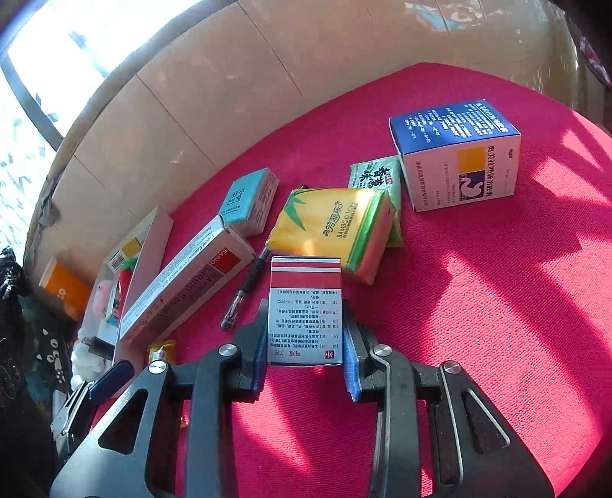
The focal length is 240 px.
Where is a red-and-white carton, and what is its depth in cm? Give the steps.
Location: (304, 306)
Edges: (305, 256), (305, 366)
Span in pixels = 366 - 256 = 110 px
Actual span ≈ 4.8 cm
Depth = focal length · actual span / span in pixels = 240 · 4.8 / 110 = 10.5 cm
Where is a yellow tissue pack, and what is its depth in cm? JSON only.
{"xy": [336, 230], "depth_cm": 12.9}
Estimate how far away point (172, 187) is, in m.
0.382
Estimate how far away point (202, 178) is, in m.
0.391
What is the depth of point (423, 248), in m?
0.132
